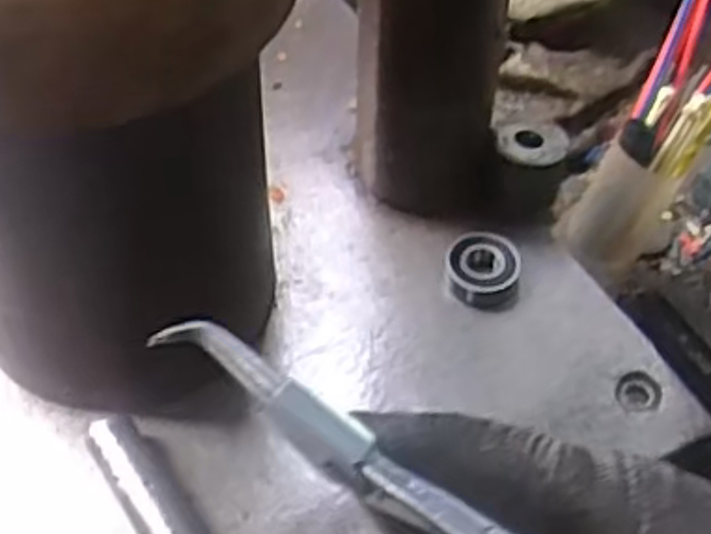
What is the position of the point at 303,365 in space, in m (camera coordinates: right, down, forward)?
(-0.022, 0.042, 0.460)

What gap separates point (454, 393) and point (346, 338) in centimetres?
5.2

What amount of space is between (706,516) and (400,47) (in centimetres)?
26.8

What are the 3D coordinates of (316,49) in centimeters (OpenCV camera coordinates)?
(-2.1, -11.8, 58.8)

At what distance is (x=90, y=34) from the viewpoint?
0.268 meters

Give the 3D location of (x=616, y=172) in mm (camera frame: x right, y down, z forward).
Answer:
(131, -47, 543)

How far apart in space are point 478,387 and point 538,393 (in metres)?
0.025

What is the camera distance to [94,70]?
27.6 cm

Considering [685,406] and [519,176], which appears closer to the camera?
[685,406]

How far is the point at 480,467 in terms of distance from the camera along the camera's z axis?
265 mm

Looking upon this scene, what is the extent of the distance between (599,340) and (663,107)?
139 mm

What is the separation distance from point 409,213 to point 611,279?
0.388 feet

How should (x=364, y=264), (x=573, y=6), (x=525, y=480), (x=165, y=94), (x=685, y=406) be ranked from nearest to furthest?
1. (x=525, y=480)
2. (x=165, y=94)
3. (x=685, y=406)
4. (x=364, y=264)
5. (x=573, y=6)

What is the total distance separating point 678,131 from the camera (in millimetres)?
536

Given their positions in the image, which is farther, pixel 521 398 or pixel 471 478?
pixel 521 398

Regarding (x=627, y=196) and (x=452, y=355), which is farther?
(x=627, y=196)

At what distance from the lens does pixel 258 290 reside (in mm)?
474

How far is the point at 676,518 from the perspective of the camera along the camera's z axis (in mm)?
243

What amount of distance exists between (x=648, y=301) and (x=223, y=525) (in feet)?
0.934

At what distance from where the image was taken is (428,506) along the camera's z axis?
245 mm

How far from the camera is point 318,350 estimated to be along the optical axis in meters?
0.465

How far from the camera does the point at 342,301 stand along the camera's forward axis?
48.3 centimetres

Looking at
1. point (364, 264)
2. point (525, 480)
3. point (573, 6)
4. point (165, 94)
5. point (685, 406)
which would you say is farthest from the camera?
point (573, 6)
